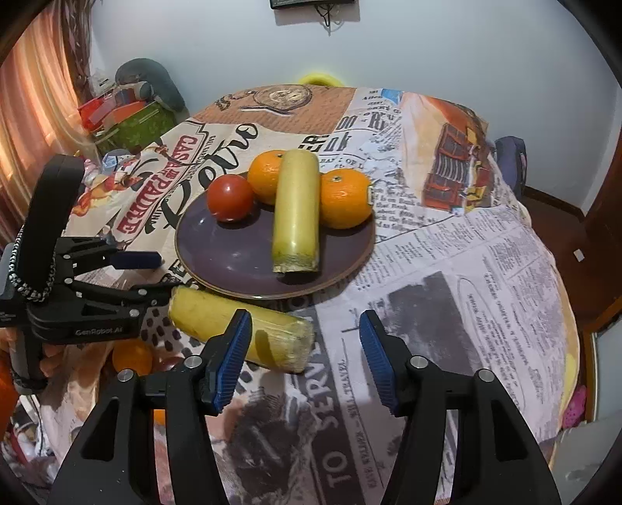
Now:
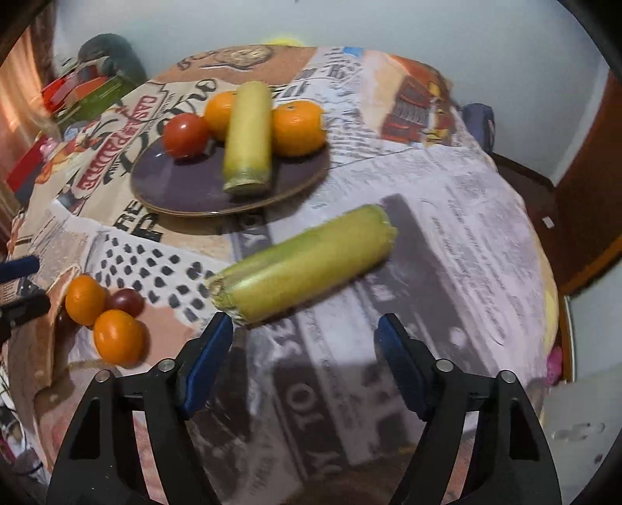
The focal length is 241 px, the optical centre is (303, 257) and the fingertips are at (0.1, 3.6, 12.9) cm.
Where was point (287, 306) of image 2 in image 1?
[330, 390]
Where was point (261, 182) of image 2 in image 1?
[311, 269]
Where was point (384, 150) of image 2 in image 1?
[426, 219]
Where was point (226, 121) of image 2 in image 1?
[272, 189]
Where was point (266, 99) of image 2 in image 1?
[313, 170]
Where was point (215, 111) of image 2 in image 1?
[259, 174]
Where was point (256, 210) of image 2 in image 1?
[305, 294]
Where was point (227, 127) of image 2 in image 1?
[273, 197]
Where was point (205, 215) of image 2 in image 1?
[255, 297]
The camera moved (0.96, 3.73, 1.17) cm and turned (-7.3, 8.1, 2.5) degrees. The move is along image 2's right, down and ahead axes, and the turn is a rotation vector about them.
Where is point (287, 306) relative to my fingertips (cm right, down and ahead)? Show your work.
Same point in image 1: (330, 390)
Lens distortion: too large to triangulate
Depth by eye ≈ 12.9 cm
Right of the camera = (x - centre x) · depth / focal length = (287 - 303) · 12.9 / 241 = -0.9 cm
Down from the camera = (y - centre y) · depth / focal length = (306 - 257) · 12.9 / 241 = 2.6 cm
From the fingertips = (right, down, depth) - fingertips = (-0.9, 2.6, 12.9) - (0.1, 3.6, 12.9) = (-1.0, -1.0, 0.0) cm
Between the fingers? yes
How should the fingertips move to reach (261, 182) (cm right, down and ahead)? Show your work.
Same point in image 1: (311, 269)
Lens distortion: small
Corrected for the turn = (311, 269) rotated by (7.3, -8.1, -2.5) degrees = (277, 239)
Parallax in y = 239 - 182 = 57 px
Pixels from centre = 239 - 257 = -18 px
Depth = (focal length · move down - pixels from centre · move ahead) / parallax = (241 · 3.73 - (-18) · 1.17) / 57 = (898.93 - (-21.06)) / 57 = 919.99 / 57 = 16.1 cm
Right of the camera ≈ -3.0 cm
Down from the camera ≈ -5.2 cm
From the fingertips = (right, down, depth) - fingertips = (-3.0, -5.2, 16.1) - (0.1, 3.6, 12.9) = (-3.1, -8.8, 3.2) cm
Between the fingers? no
